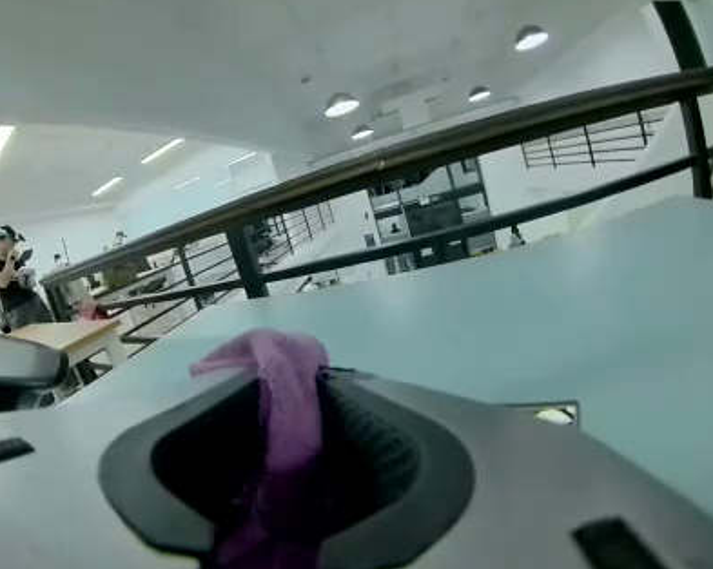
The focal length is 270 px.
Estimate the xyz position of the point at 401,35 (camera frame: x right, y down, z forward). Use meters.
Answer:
(0.948, -3.810, 3.310)

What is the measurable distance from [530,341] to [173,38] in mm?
3628

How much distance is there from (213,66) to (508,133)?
362.8 cm

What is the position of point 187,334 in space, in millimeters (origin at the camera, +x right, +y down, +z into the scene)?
(-355, 121, 522)

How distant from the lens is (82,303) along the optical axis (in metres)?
1.20

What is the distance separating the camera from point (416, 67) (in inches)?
170.44

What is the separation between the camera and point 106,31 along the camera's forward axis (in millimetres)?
1082

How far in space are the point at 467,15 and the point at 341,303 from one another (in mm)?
5046

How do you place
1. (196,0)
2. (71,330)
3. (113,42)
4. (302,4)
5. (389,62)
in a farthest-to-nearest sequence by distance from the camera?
(389,62) → (302,4) → (196,0) → (113,42) → (71,330)

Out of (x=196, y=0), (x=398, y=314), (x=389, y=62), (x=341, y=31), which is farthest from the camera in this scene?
(x=389, y=62)

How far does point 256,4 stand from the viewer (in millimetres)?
1905

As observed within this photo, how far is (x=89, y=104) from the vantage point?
4.067 ft

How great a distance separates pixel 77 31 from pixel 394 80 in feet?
17.47

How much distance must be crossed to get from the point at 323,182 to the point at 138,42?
291.1 cm

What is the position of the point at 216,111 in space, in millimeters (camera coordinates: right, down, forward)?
(-1745, -2237, 2766)

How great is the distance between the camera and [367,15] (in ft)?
8.87

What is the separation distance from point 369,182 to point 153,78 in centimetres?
292.9

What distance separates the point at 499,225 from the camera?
2.120 feet

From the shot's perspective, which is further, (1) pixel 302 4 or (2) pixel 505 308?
(1) pixel 302 4

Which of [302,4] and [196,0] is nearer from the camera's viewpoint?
[196,0]

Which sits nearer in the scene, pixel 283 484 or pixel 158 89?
pixel 283 484

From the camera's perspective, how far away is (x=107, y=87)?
134.6 cm

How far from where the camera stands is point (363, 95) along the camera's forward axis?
493.0 cm
